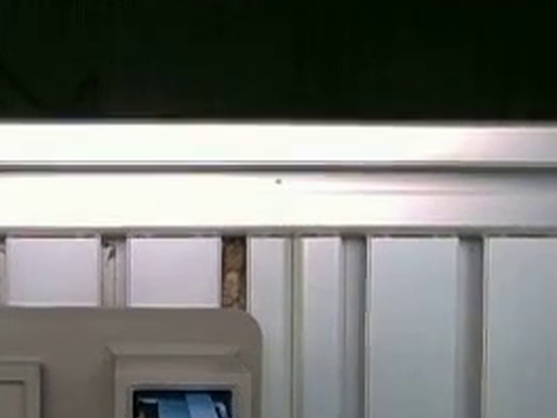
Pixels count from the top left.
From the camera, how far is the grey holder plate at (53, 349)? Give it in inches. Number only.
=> 10.2
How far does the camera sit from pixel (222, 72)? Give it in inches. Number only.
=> 44.0
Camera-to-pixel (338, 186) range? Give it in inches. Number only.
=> 11.3
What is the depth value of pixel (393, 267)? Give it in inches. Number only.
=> 11.3
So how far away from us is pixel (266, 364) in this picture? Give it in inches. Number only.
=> 11.0
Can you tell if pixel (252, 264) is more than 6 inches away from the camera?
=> Yes
